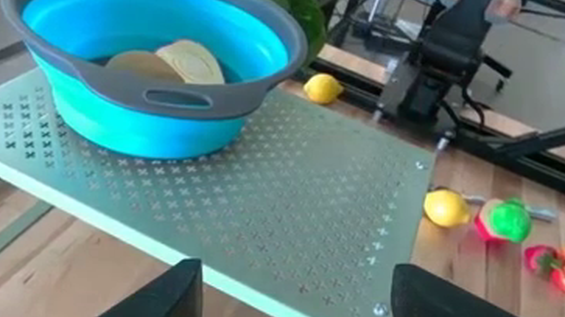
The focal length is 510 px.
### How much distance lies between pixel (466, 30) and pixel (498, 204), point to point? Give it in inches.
9.6

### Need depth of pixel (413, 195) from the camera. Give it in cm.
39.0

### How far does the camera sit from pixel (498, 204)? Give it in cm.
62.0

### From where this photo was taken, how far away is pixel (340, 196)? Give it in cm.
36.5

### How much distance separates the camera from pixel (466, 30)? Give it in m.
0.710

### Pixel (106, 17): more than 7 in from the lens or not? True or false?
True.

